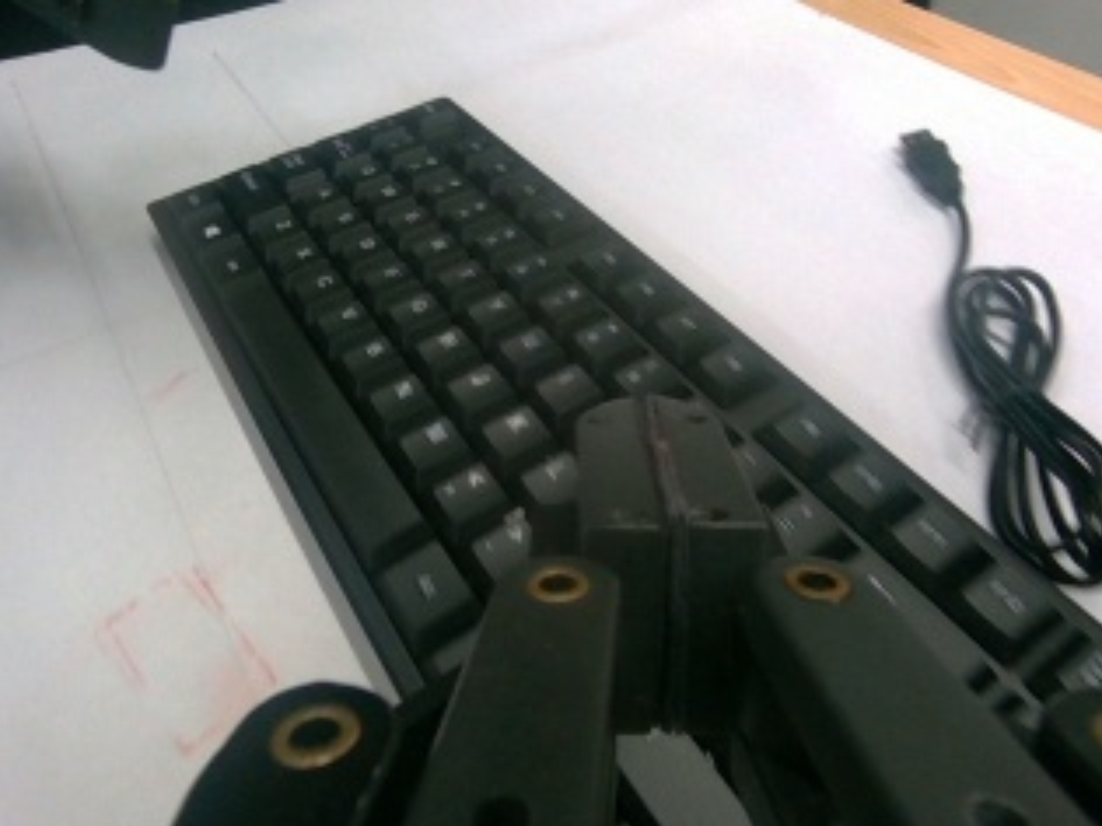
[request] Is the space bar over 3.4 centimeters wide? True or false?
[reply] false
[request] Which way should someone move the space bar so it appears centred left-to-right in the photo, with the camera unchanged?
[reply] right
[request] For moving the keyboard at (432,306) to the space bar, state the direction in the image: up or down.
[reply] down
